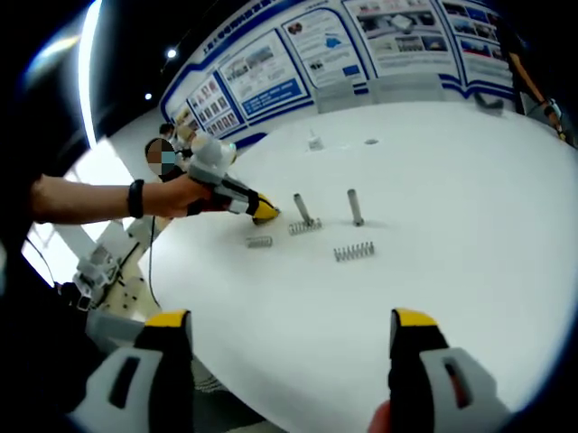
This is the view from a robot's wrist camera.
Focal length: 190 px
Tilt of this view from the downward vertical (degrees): 56
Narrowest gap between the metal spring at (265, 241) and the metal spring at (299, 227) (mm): 31
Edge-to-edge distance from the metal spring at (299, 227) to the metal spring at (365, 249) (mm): 61
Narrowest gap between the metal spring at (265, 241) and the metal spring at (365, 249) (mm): 115
